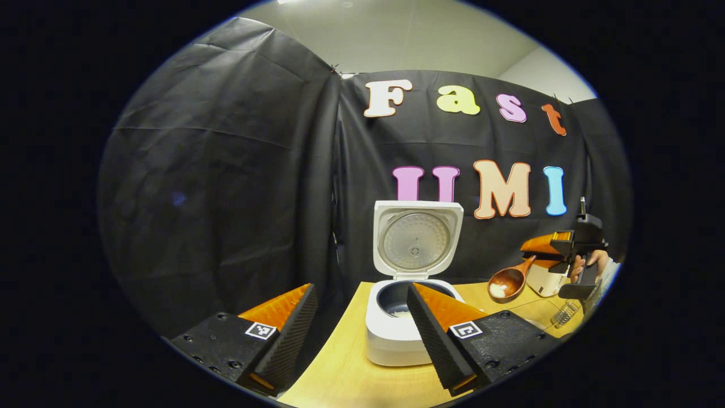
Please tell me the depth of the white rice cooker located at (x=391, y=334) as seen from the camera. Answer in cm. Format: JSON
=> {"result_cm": 22.3}
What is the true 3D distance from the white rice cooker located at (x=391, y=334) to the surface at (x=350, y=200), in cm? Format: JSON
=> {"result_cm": 67.4}
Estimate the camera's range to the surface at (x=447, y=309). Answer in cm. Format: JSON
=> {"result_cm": 9.3}
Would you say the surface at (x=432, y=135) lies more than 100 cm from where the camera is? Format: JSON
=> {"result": false}
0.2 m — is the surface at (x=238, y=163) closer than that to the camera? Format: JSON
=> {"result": false}
